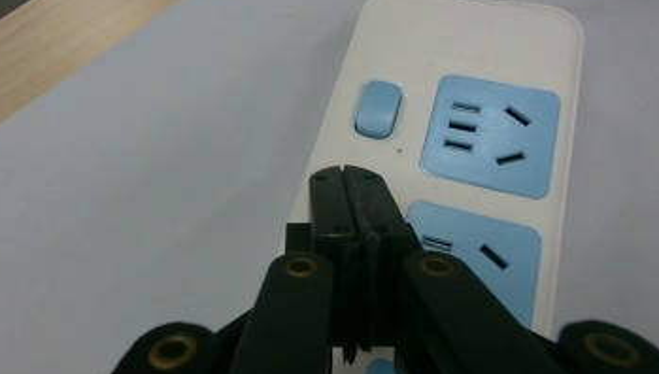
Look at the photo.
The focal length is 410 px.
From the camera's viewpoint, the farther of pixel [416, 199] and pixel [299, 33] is pixel [299, 33].
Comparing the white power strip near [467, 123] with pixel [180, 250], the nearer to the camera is the white power strip near [467, 123].
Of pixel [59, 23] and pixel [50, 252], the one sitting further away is pixel [59, 23].
